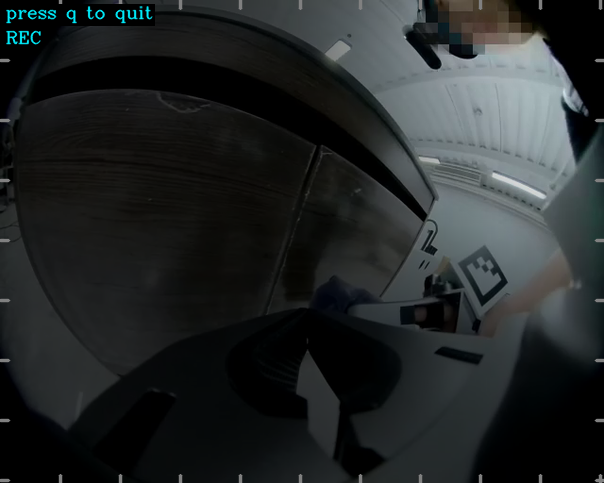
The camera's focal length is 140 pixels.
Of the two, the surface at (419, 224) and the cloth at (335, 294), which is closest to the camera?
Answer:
cloth at (335, 294)
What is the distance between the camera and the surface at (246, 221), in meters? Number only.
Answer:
0.131
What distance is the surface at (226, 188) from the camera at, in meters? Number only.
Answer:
0.109
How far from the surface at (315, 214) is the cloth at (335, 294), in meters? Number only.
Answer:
0.096
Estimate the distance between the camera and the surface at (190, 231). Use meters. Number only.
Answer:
0.109
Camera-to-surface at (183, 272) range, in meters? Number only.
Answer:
0.120
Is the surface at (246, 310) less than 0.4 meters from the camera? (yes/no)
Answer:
yes
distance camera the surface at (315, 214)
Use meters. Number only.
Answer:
0.164
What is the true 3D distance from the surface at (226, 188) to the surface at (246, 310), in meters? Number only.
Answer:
0.163
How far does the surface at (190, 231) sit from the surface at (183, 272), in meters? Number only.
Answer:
0.047
